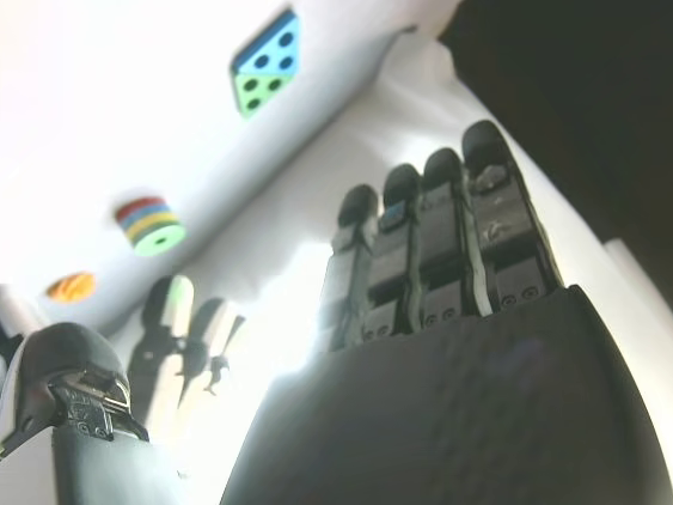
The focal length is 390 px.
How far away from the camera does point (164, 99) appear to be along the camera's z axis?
275mm

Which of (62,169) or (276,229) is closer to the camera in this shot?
(62,169)

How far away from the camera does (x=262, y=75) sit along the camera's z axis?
11.73 inches

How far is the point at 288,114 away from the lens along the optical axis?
14.83 inches

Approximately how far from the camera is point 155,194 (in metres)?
0.364

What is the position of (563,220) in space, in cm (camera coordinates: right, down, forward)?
(19.0, -2.7, 31.7)

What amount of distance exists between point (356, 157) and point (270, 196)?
0.116 m

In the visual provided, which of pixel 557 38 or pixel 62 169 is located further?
pixel 557 38

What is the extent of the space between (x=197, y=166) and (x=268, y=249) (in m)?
0.136

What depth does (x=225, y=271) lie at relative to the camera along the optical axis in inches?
19.94

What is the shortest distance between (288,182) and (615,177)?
0.342m

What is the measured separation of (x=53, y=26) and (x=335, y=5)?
0.177 meters

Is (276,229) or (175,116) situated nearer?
(175,116)

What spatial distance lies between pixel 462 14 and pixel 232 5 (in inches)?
10.66

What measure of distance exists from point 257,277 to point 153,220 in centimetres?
15.0

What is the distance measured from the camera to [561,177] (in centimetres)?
39.7

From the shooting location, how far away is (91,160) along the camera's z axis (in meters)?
0.285

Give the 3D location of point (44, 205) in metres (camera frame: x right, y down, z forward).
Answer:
(-0.205, -0.033, 0.296)

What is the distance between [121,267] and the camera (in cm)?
44.8

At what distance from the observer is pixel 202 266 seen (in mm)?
529

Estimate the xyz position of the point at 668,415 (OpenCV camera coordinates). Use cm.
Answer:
(28.1, 13.8, 30.0)
